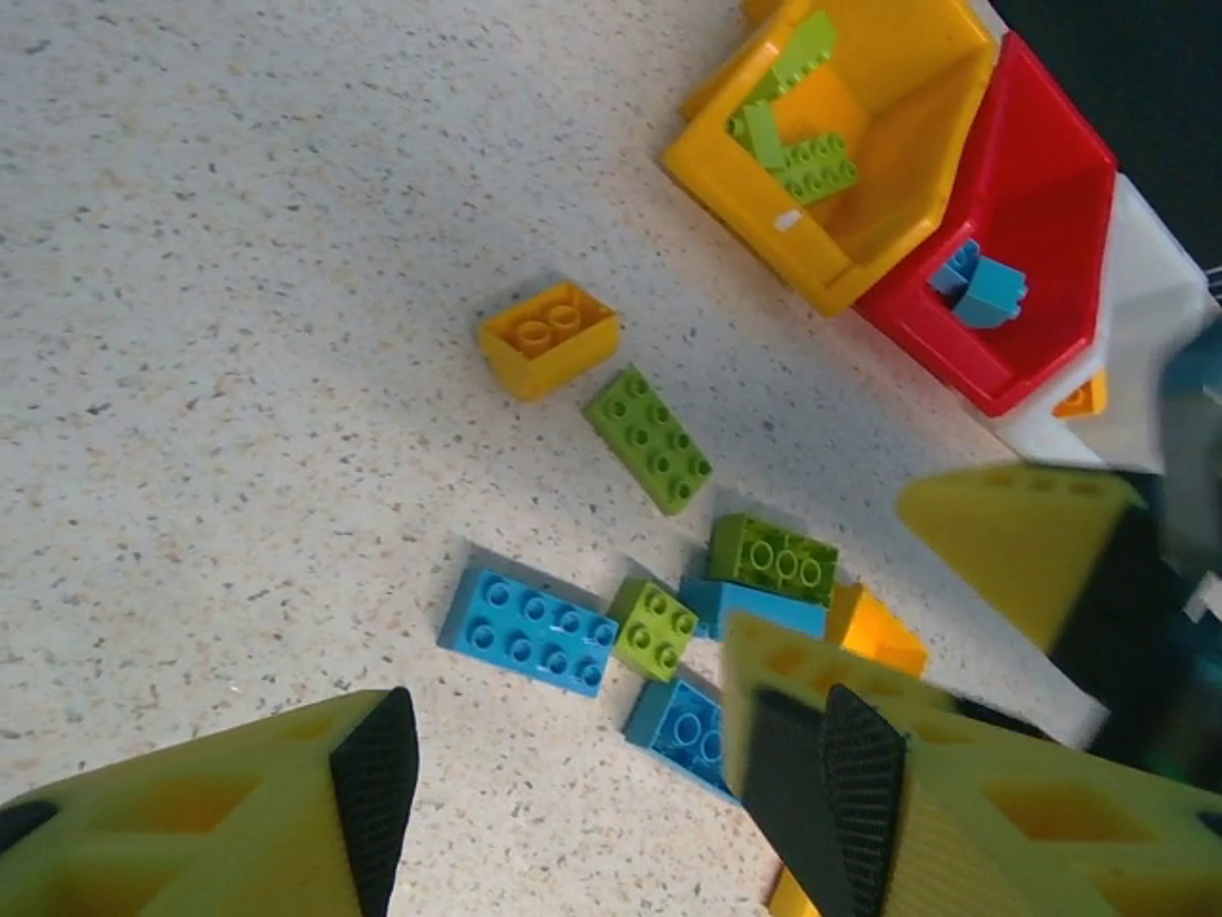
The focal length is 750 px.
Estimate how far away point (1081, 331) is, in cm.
41.7
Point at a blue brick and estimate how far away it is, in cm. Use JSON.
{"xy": [510, 625], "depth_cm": 27.8}
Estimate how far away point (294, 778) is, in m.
0.067
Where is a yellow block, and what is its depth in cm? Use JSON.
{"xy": [562, 333], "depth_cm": 29.8}
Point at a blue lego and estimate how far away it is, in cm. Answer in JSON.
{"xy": [676, 717], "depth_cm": 30.7}
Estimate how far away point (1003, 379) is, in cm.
43.1
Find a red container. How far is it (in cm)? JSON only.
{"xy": [1037, 172], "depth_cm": 47.8}
